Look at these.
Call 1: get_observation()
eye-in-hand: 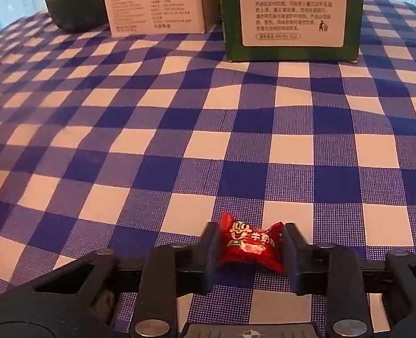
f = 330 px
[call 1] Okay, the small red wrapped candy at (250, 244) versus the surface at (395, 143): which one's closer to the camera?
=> The small red wrapped candy at (250, 244) is closest.
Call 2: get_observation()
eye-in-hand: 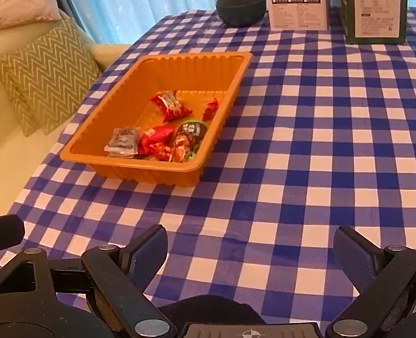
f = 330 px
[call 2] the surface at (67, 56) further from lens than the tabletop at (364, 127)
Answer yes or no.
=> yes
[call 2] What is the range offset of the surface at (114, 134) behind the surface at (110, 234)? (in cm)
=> It's 8.3 centimeters deeper.
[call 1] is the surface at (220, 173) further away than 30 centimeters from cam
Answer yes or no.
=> no
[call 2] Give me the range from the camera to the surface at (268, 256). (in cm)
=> 33.8 centimeters, roughly.
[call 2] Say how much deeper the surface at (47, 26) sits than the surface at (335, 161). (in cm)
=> My estimate is 89.6 centimeters.
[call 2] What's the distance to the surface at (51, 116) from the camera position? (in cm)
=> 127.8 centimeters from the camera.
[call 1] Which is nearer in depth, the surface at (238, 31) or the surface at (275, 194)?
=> The surface at (275, 194) is closest.
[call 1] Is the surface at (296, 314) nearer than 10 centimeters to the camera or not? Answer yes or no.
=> no
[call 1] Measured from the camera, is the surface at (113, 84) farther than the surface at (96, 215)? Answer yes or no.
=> yes
